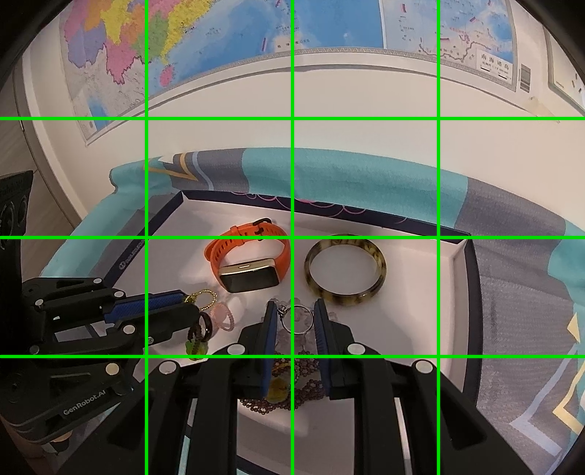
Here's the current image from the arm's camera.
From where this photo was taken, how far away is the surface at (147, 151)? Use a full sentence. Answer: The distance between the lens and the surface at (147, 151) is 13.0 inches.
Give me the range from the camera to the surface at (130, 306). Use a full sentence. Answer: The depth of the surface at (130, 306) is 4.2 inches.
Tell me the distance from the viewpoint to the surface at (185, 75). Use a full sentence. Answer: The distance between the lens and the surface at (185, 75) is 7.8 inches.
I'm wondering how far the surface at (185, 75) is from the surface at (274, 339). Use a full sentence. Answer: The segment joining the surface at (274, 339) and the surface at (185, 75) has a length of 12.5 inches.
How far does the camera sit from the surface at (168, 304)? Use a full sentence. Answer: The surface at (168, 304) lies at roughly 4.9 inches from the camera.
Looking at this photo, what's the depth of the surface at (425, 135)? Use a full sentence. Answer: Seen from the camera, the surface at (425, 135) lies at a depth of 6.6 inches.
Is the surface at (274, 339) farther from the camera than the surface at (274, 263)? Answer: No.
